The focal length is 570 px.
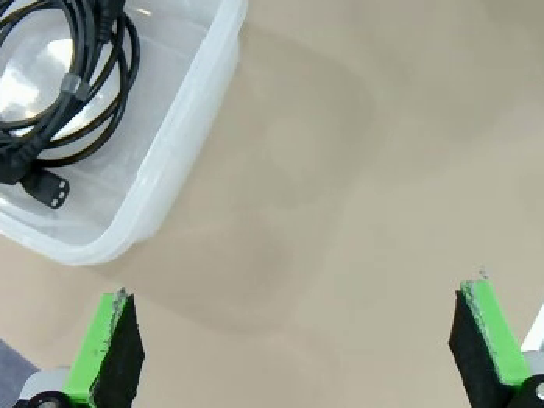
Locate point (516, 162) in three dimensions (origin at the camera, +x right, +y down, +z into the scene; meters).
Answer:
(0.180, -0.029, 0.389)

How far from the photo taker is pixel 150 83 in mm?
419

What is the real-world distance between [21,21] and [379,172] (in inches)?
12.80

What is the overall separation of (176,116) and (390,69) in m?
0.183

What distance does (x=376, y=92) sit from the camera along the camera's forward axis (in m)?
0.407

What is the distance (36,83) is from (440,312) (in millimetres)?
361

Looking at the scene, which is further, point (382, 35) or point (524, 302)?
point (382, 35)

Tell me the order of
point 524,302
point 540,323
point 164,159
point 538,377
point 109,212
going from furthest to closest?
point 540,323 > point 109,212 > point 524,302 > point 164,159 > point 538,377

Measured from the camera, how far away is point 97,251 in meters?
0.296

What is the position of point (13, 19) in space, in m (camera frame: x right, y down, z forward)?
(-0.212, -0.146, 0.410)

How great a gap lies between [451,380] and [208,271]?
0.629 feet

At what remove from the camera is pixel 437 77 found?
1.323 ft

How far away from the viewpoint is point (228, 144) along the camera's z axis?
0.415 metres

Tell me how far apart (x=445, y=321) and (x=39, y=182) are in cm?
30.7

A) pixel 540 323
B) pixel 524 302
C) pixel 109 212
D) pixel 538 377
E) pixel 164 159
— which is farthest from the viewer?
pixel 540 323

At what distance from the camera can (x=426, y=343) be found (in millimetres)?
382

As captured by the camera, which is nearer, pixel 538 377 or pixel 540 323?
pixel 538 377

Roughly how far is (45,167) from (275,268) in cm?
18.7

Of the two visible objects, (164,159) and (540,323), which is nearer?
(164,159)

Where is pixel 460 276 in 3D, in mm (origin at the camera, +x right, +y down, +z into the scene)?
(133, 53, 385)

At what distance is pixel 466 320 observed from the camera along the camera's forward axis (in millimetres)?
128

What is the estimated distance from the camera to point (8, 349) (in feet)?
4.408

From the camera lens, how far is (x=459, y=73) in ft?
1.317
